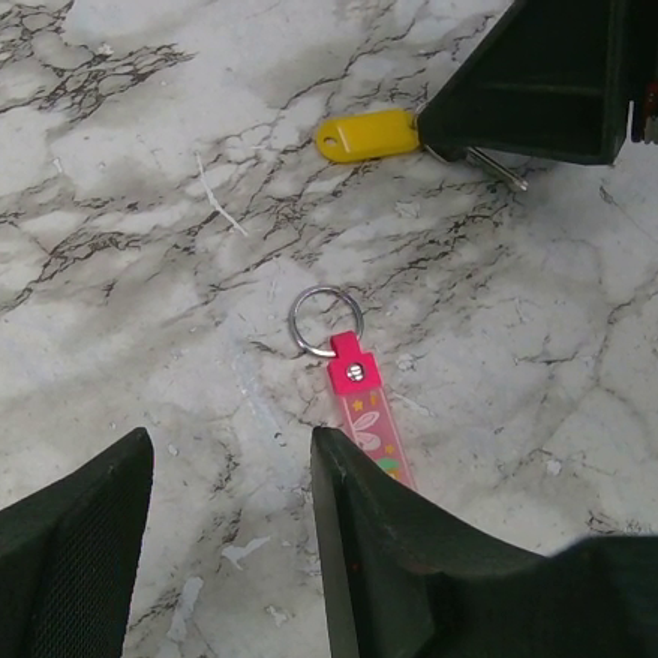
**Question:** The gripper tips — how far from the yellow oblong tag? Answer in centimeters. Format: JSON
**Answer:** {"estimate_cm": 16.2}

